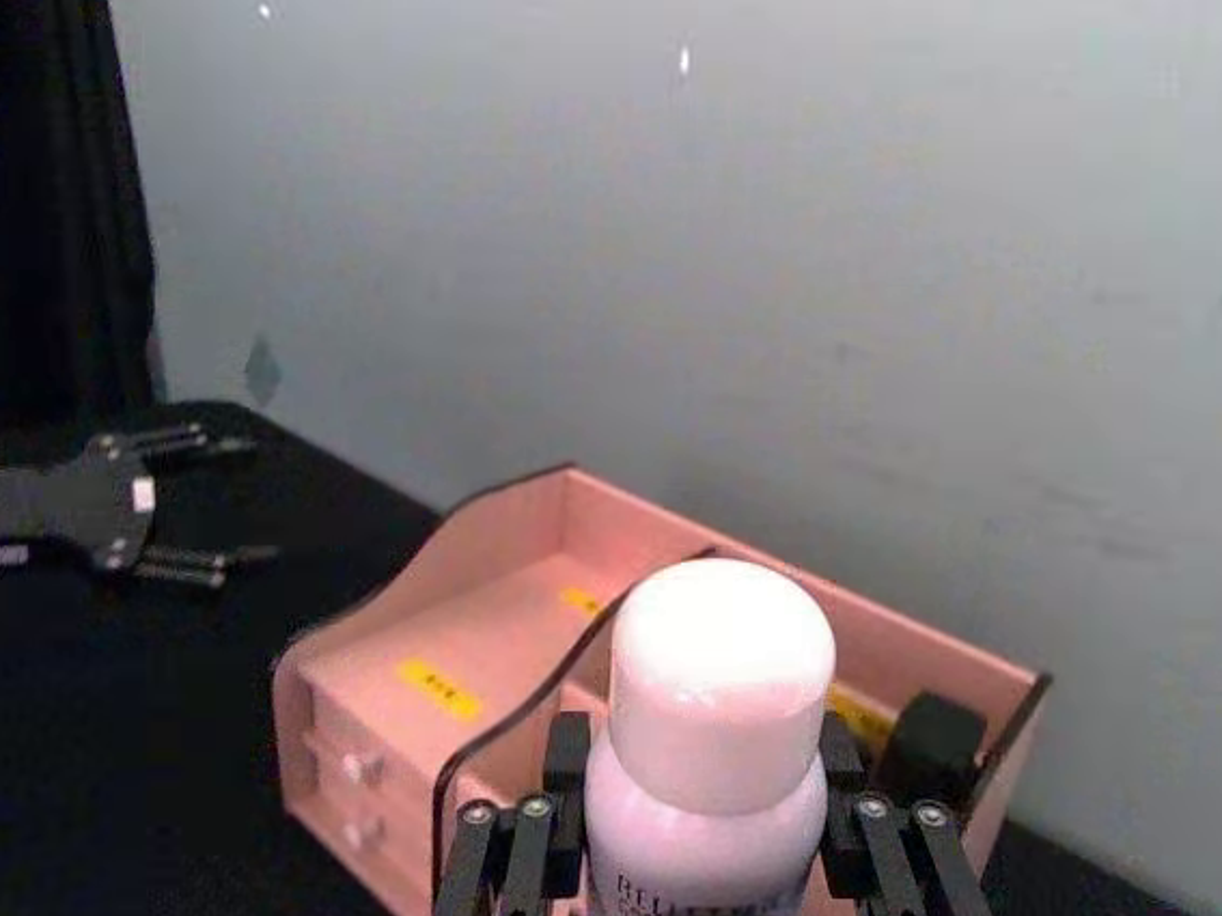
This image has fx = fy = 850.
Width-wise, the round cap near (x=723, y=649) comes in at 3.1 centimetres.
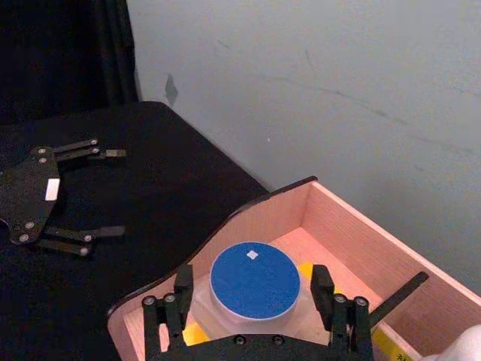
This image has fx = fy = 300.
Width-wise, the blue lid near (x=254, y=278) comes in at 5.1 centimetres.
